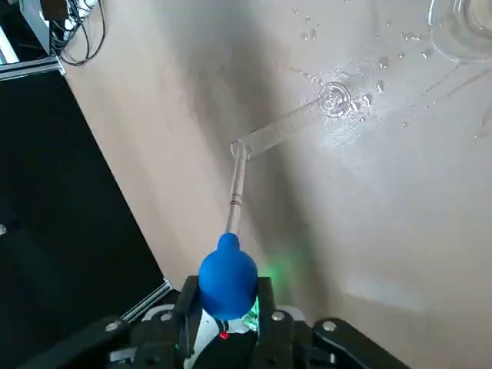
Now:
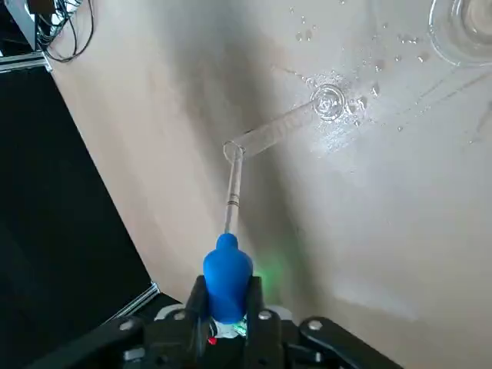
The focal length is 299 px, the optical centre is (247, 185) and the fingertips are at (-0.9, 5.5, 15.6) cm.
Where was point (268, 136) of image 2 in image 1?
[274, 134]
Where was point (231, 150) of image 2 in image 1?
[236, 149]
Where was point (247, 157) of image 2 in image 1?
[253, 155]
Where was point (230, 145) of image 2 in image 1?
[236, 144]
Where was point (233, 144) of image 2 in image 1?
[239, 143]
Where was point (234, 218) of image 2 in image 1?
[235, 218]
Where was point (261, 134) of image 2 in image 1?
[267, 133]
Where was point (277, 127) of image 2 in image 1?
[282, 126]
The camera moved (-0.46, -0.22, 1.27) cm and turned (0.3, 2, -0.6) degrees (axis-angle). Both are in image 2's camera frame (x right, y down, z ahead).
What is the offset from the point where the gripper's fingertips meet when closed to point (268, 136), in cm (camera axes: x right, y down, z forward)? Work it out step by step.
In image 1: (274, 134)
Lens distortion: small
Corrected for the turn = (274, 134) rotated by (-0.3, -2, 0.6) degrees = (264, 136)
Shift in x = 264 - 268 = -4 px, too small to triangulate
Depth ≈ 36.9 cm
Right of the camera = (x - centre x) · depth / focal length = (268 - 247) · 36.9 / 299 = 2.6 cm
Down from the camera = (y - centre y) · depth / focal length = (136 - 185) · 36.9 / 299 = -6.0 cm
From the fingertips = (right, down, depth) - fingertips = (2.6, -6.0, 36.9) - (-0.9, 5.5, 15.6) = (3.5, -11.5, 21.3) cm
Between the fingers? no
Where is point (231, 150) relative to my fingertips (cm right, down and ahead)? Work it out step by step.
In image 1: (236, 149)
Lens distortion: small
Corrected for the turn = (236, 149) rotated by (-0.3, -2, 0.6) degrees = (226, 150)
Shift in x = 226 - 231 = -5 px, too small to triangulate
Depth ≈ 35.4 cm
Right of the camera = (x - centre x) · depth / focal length = (231 - 247) · 35.4 / 299 = -1.9 cm
Down from the camera = (y - centre y) · depth / focal length = (150 - 185) · 35.4 / 299 = -4.1 cm
From the fingertips = (right, down, depth) - fingertips = (-1.9, -4.1, 35.4) - (-0.9, 5.5, 15.6) = (-1.0, -9.6, 19.8) cm
Between the fingers? no
